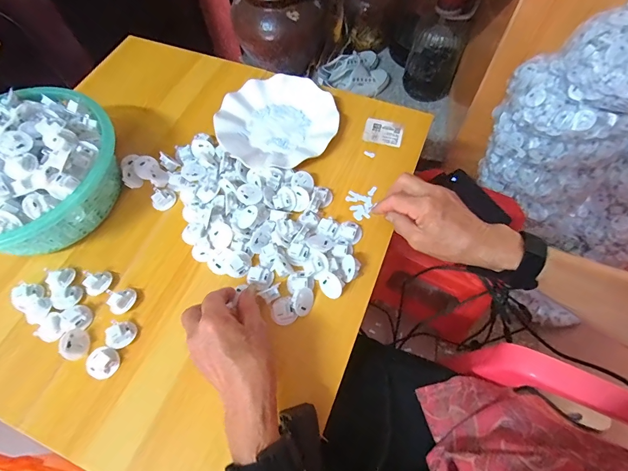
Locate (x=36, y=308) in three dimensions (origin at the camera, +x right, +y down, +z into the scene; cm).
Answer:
(-32.3, 8.5, 40.4)

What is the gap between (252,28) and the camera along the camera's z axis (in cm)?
106.8

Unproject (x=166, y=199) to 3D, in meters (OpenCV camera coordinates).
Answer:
(-0.204, -0.050, 0.482)

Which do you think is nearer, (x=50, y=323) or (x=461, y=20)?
(x=50, y=323)

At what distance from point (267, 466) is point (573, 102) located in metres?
0.71

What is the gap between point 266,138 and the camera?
1.755 feet

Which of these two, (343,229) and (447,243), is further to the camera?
(343,229)

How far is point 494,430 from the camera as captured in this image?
39.1cm

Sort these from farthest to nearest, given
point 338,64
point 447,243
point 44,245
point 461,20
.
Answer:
point 338,64 > point 461,20 > point 44,245 > point 447,243

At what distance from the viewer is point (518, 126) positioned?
67.2 cm

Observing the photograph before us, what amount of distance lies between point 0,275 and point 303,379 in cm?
44.3

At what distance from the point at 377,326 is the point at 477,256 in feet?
1.93

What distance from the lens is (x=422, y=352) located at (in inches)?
34.62

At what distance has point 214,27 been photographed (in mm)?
1239

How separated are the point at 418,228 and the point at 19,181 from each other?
44.9 centimetres

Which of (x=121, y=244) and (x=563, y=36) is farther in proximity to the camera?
(x=563, y=36)

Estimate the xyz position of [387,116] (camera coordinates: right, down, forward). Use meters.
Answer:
(0.117, -0.191, 0.555)

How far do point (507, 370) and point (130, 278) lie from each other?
1.554ft

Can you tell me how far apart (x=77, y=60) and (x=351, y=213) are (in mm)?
1057

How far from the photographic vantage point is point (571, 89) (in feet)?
1.93

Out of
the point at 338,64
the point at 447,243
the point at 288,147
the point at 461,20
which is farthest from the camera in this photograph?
the point at 338,64

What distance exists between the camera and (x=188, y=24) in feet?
4.01
